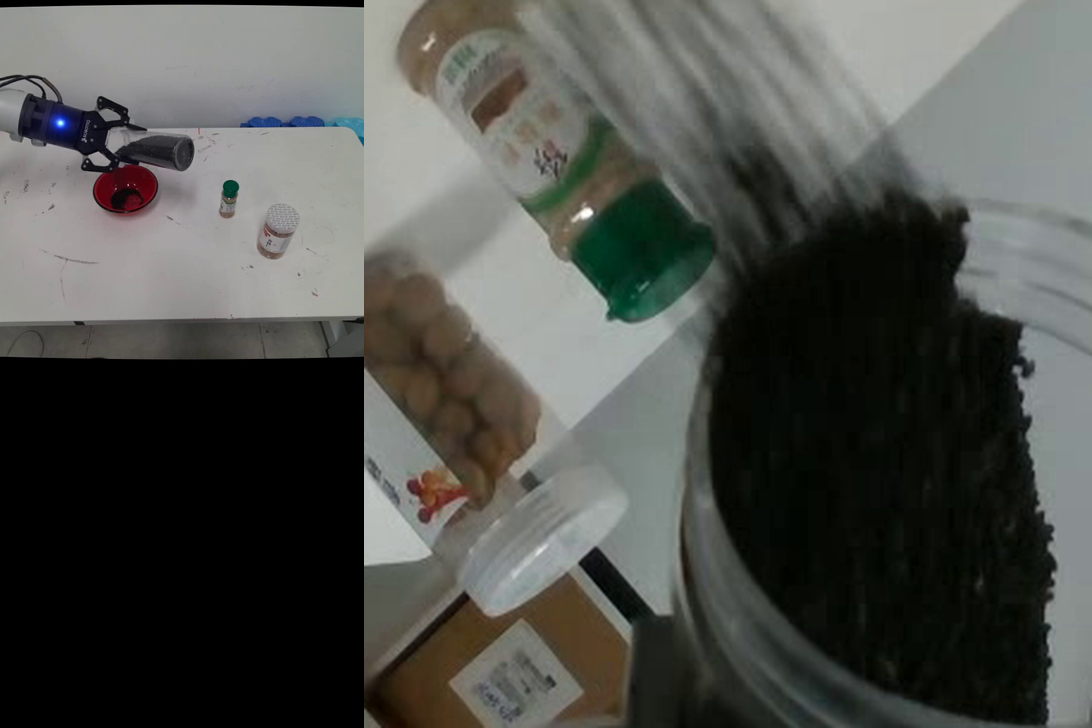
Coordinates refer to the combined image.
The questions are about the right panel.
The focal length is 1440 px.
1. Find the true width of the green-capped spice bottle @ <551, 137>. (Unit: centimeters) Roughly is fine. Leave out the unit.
3
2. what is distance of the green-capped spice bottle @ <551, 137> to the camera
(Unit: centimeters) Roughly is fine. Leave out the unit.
39
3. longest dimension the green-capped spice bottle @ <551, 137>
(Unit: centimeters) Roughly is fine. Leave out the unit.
11
